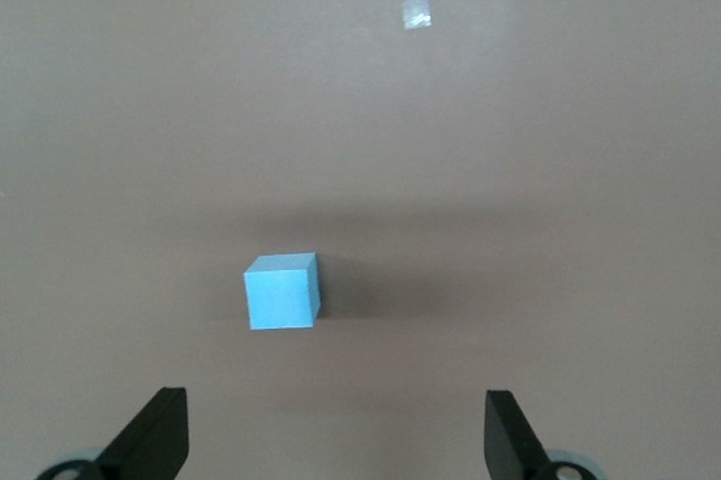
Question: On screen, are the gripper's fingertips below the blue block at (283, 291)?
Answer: yes

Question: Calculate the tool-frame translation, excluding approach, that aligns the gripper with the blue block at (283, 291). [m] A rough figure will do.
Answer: 0.07 m left, 0.05 m down

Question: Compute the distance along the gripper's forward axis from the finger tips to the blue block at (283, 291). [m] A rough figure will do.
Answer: 0.32 m

